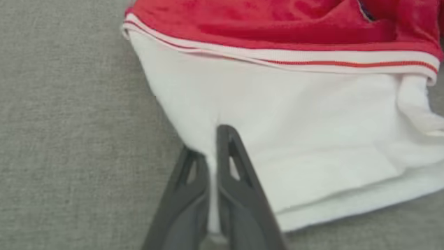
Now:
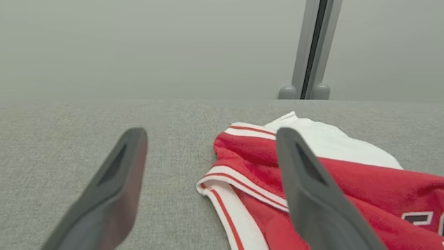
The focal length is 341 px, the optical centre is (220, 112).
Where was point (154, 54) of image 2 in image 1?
out of view
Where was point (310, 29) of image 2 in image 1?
out of view
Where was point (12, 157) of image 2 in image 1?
out of view
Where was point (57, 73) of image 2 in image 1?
out of view
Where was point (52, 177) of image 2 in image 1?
[64, 16]
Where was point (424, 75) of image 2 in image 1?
out of view
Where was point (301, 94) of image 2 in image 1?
out of view
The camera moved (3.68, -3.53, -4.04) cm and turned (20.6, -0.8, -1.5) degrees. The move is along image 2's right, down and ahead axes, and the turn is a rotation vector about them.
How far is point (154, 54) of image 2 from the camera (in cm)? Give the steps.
Same point in image 1: out of view, so can't triangulate
Estimated depth ≈ 69.9 cm
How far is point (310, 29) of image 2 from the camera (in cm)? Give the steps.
Same point in image 1: out of view, so can't triangulate
Estimated depth ≈ 71.5 cm
